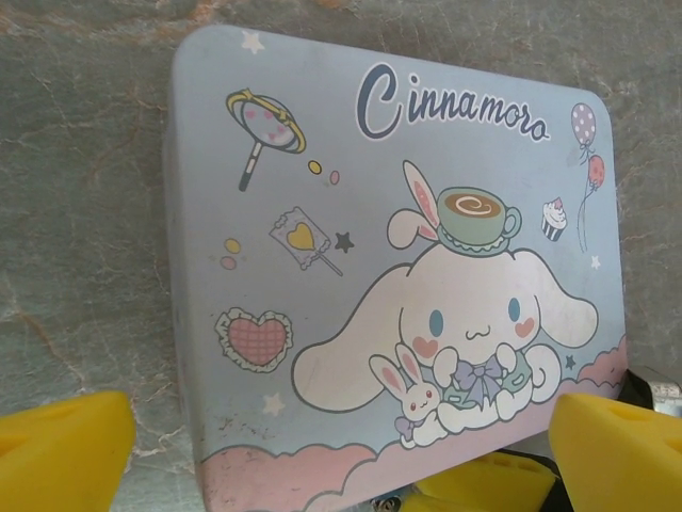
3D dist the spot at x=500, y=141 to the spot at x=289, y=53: 0.079 m
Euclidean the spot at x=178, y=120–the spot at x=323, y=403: 0.083 m
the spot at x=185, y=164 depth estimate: 0.105 m
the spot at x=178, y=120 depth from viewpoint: 0.105 m
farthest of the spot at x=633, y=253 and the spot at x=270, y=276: the spot at x=633, y=253
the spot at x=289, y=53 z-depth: 0.118 m
